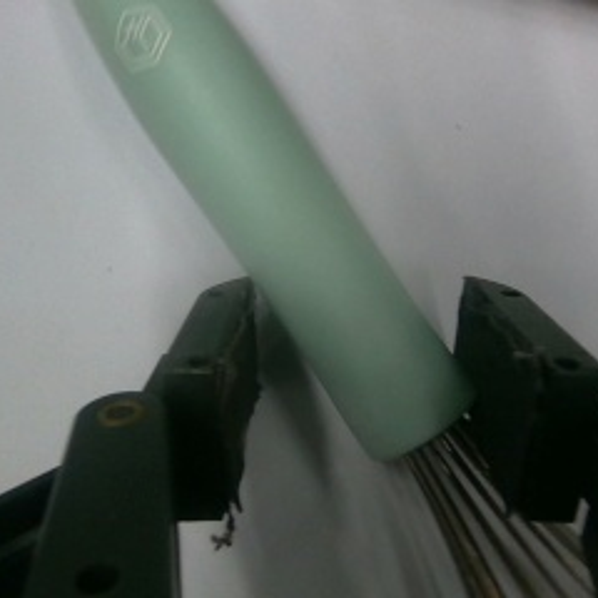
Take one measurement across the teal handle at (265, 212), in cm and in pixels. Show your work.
Physical size ≈ 2.4 cm
Opposite edges: (225, 239), (324, 173)
Apparent size = √((324 - 225)² + (239 - 173)²) = 119 px
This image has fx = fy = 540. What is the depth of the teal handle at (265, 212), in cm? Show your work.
Distance from the camera = focal length × physical size / apparent size = 540 × 2.4 / 119 = 10.9 cm
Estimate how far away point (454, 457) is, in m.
0.09
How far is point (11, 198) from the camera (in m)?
0.11
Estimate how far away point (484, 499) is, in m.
0.09
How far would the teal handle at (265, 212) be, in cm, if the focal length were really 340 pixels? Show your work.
Distance from the camera = focal length × physical size / apparent size = 340 × 2.4 / 119 = 6.9 cm
